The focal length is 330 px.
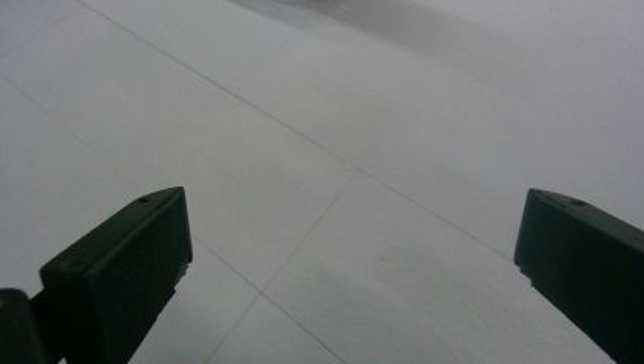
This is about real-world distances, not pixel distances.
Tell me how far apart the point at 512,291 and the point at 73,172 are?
27.6 cm

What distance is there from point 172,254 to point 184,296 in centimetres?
11.2

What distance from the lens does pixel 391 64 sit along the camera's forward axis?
0.247 m

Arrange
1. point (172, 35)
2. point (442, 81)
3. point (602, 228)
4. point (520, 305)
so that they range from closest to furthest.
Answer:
point (602, 228) < point (520, 305) < point (442, 81) < point (172, 35)

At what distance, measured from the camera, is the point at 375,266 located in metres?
0.180

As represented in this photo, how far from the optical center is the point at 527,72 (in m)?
0.236

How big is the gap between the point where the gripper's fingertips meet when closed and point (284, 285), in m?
0.087

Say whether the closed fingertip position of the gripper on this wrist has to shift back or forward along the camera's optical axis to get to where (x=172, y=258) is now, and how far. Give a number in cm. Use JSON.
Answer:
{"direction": "back", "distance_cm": 3.1}

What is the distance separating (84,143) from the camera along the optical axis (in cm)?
22.9

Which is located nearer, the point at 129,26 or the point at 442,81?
the point at 442,81

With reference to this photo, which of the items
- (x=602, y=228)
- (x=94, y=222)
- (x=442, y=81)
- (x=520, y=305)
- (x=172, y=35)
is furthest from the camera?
(x=172, y=35)

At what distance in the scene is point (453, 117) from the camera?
0.727 ft

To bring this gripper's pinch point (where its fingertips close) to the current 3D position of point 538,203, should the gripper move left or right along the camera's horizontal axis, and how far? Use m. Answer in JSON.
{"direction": "right", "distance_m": 0.046}

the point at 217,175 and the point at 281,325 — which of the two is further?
the point at 217,175

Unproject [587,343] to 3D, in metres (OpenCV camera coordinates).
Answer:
(0.128, 0.078, 0.158)

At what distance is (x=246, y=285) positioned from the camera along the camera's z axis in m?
0.179

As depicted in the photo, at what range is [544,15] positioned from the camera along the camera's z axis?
262 mm

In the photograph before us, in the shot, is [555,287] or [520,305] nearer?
[555,287]

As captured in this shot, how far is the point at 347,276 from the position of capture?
178mm

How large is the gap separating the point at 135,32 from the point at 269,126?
0.162 meters

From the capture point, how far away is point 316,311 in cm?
17.1

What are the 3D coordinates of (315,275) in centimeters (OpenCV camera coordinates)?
(-0.3, 5.1, 17.9)

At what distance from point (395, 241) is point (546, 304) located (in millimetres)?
80

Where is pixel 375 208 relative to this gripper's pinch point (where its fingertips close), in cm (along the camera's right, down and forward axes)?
(2.3, 0.9, 8.3)

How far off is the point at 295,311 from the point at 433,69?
192 mm

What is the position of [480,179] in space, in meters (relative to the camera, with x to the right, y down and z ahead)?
(0.097, -0.001, 0.200)

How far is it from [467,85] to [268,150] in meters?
0.148
